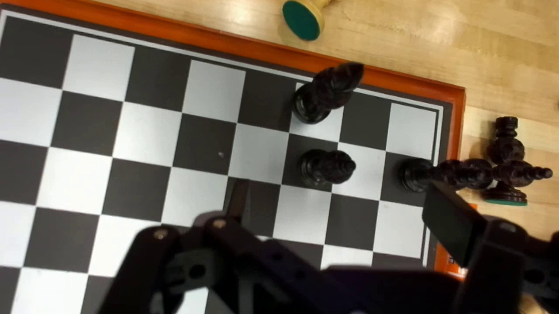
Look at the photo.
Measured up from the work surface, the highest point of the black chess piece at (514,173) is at 66 millimetres.
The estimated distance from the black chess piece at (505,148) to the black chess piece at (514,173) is 44 millimetres.
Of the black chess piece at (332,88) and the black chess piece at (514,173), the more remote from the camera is the black chess piece at (514,173).
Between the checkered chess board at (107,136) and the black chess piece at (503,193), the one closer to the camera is the checkered chess board.
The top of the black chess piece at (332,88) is 97 millimetres above the work surface.
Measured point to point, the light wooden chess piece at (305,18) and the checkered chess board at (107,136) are 166 millimetres apart.
